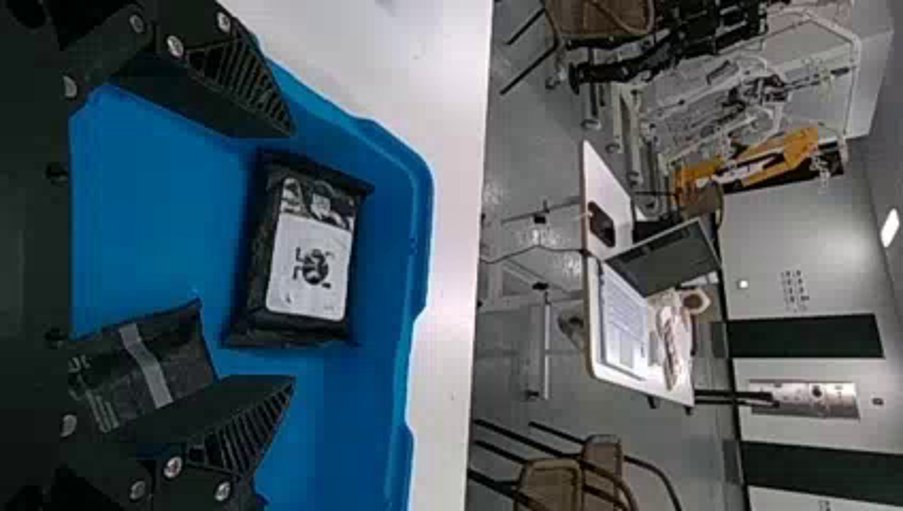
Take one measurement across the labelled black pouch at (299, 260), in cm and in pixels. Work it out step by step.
Real size ≈ 13.0 cm
Endpoints: (287, 345), (313, 162)
Size in the image = sqrt((313 - 287)^2 + (345 - 162)^2) = 185 px
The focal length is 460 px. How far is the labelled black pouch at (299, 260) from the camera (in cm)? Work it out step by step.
Distance = focal length * real size / size in the image = 460 * 13.0 / 185 = 32.3 cm
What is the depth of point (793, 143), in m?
5.128
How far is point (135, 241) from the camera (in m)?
0.253
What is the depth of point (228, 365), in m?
0.288
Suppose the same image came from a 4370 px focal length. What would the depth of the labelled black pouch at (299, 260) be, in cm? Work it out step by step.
Distance = focal length * real size / size in the image = 4370 * 13.0 / 185 = 307.1 cm
